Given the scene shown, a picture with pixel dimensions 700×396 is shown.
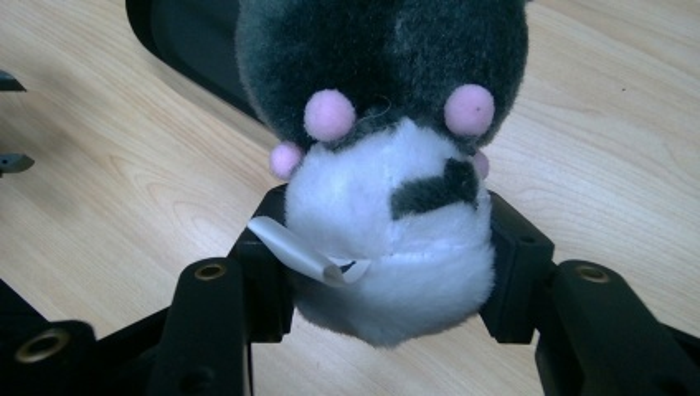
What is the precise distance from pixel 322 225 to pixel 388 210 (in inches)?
0.56

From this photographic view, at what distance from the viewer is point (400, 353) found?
0.247 m

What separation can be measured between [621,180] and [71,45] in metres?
0.468

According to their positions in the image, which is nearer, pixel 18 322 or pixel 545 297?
pixel 545 297

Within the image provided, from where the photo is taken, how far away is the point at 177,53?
0.309m

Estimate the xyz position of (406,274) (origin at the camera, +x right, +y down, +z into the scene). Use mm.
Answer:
(11, 15, 68)

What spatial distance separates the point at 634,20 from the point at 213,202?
34.0 centimetres

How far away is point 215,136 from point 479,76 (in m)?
0.263

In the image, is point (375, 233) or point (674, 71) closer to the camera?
point (375, 233)

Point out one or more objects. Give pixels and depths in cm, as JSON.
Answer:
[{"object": "white fabric tag", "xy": [301, 253], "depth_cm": 7.0}, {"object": "plush toy", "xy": [388, 165], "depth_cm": 6.6}]

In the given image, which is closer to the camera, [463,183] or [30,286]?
[463,183]

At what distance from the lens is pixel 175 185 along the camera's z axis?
0.958ft

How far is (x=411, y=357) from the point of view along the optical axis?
9.69 inches

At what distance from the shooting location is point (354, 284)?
0.070m

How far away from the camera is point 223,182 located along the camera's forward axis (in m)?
0.286

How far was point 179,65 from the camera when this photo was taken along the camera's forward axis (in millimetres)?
307

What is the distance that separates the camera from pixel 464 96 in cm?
6.6

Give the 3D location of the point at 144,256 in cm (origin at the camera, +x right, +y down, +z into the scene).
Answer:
(-16.5, 4.7, 28.7)
